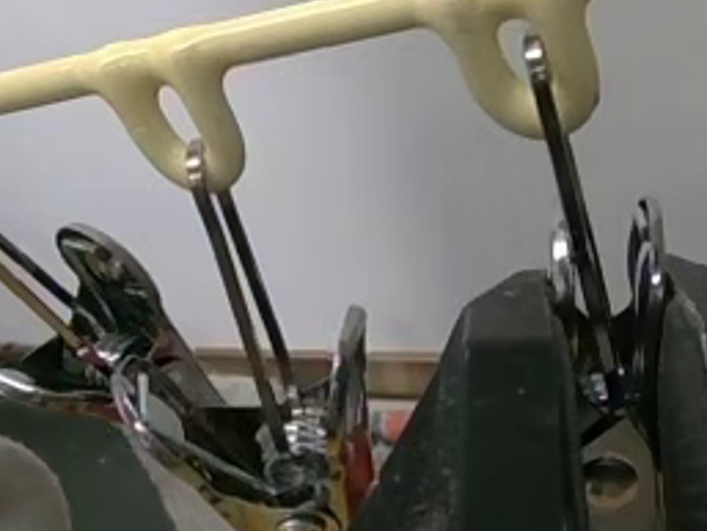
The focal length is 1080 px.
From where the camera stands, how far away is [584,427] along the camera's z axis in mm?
98

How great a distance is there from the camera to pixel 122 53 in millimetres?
148

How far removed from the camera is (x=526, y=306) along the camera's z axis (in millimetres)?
87

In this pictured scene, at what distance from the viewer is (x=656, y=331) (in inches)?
3.56

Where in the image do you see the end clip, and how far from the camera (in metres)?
(592,284), 0.101 metres

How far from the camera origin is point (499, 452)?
2.79 inches

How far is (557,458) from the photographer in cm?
7.0

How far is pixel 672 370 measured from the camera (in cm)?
8.4
